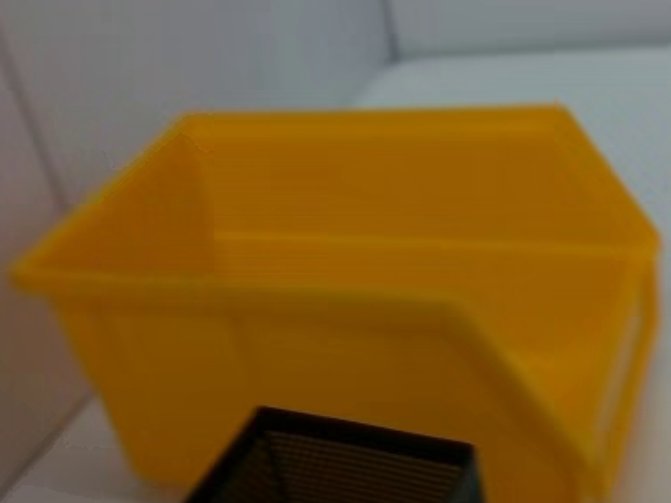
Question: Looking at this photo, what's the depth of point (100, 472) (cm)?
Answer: It's 48.5 cm away.

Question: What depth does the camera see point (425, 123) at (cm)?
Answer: The camera is 45.2 cm from point (425, 123).

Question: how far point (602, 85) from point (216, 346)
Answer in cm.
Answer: It's about 42.9 cm.

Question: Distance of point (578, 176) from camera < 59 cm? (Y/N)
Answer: Y

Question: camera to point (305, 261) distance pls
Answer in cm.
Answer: Its depth is about 50.7 cm.

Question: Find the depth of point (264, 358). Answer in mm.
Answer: Looks like 384 mm.

